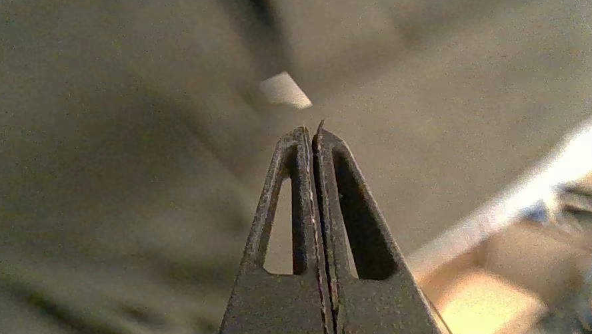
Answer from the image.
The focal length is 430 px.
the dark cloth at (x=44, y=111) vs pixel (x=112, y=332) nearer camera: dark cloth at (x=44, y=111)
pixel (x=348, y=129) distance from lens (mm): 226
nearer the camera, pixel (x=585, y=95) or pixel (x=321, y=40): pixel (x=321, y=40)
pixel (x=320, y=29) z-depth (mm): 202
